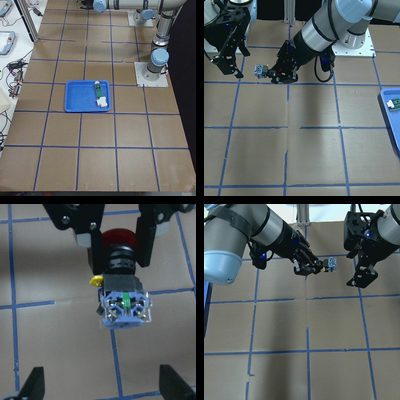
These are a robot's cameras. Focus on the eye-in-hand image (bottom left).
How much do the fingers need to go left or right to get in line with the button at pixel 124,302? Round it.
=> right by 2 cm
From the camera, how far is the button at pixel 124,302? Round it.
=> 18 cm
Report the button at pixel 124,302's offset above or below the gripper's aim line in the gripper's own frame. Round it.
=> up by 6 cm
